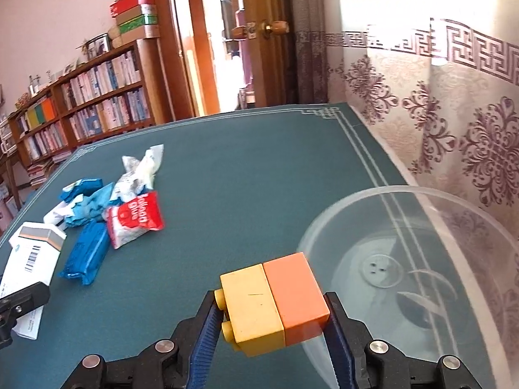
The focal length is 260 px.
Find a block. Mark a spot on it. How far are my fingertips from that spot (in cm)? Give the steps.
Where the fingertips would meet: at (272, 301), depth ≈ 12.9 cm
Block: at (303, 309), depth ≈ 9.6 cm
Forward = object depth - fingertip depth = 9.6 - 12.9 = -3.3 cm
Right of the fingertips ≈ 1.2 cm
Down from the fingertips ≈ -0.6 cm
Straight-line distance = √(forward² + right² + down²) = √((-3.3)² + 1.2² + (-0.6)²) = 3.6 cm
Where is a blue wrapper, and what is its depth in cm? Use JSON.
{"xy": [88, 253], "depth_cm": 23.5}
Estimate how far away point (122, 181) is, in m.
0.293
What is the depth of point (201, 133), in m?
0.484
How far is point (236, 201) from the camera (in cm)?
30.3
